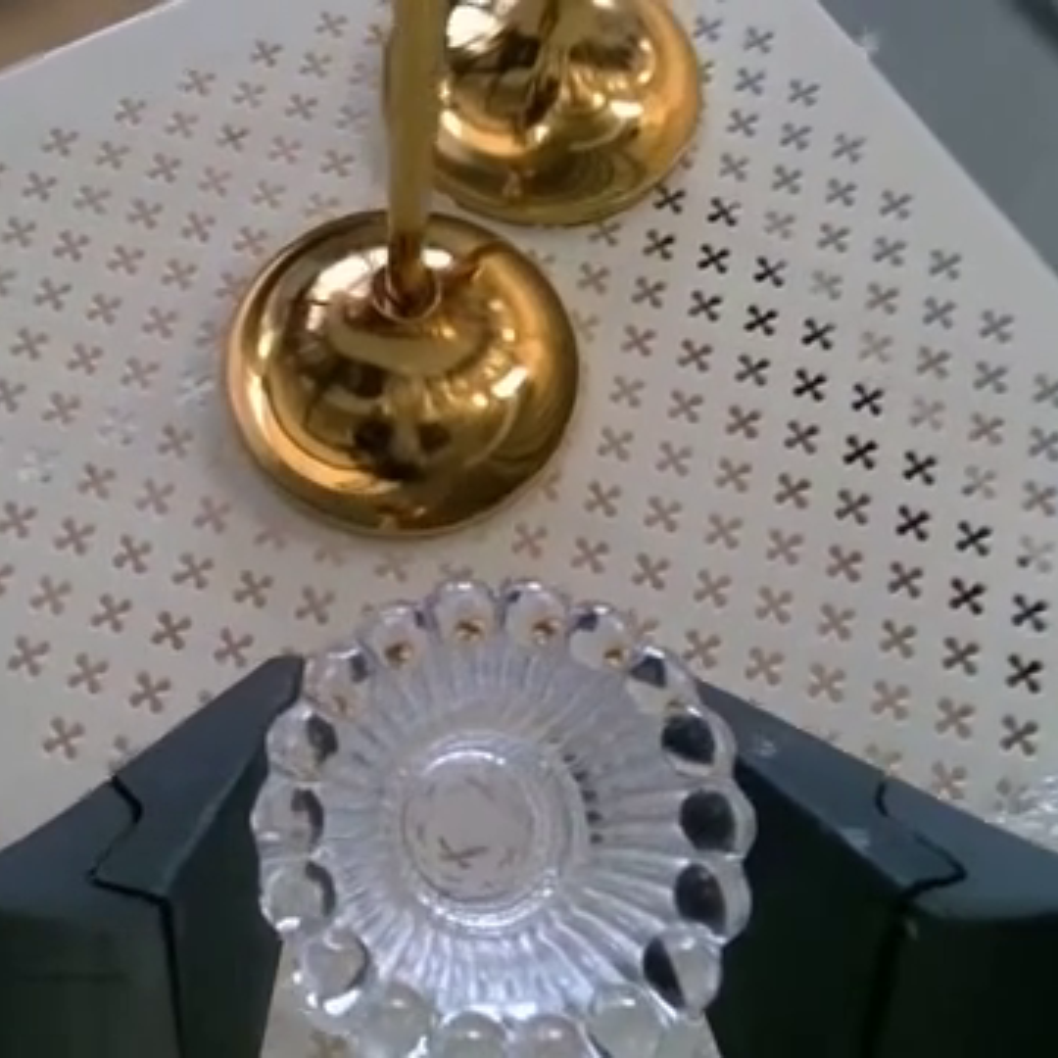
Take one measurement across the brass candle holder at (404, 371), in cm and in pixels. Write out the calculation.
Physical size ~ 5.5 cm
Edges: (227, 341), (498, 235)
Size in the image = sqrt((498 - 227)**2 + (341 - 235)**2) = 291 px
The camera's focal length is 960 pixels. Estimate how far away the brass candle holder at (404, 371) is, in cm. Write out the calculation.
Depth = focal length * physical size / size in the image = 960 * 5.5 / 291 = 18.1 cm
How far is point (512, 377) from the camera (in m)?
0.17
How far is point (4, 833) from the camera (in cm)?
15.7
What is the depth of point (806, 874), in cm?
6.9
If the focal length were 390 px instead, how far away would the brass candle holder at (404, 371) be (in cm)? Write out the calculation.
Depth = focal length * physical size / size in the image = 390 * 5.5 / 291 = 7.4 cm
